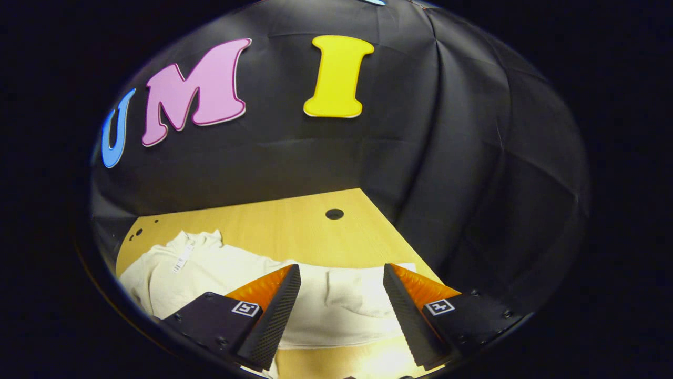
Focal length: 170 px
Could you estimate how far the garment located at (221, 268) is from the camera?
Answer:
About 27 centimetres.
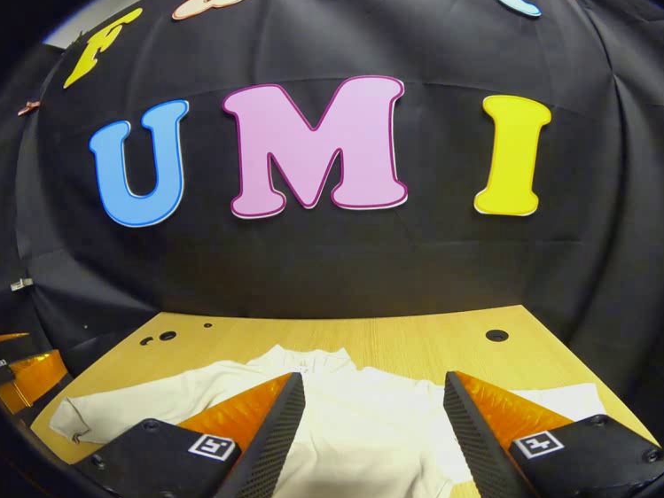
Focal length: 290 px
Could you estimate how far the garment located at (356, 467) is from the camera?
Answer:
About 26 centimetres.
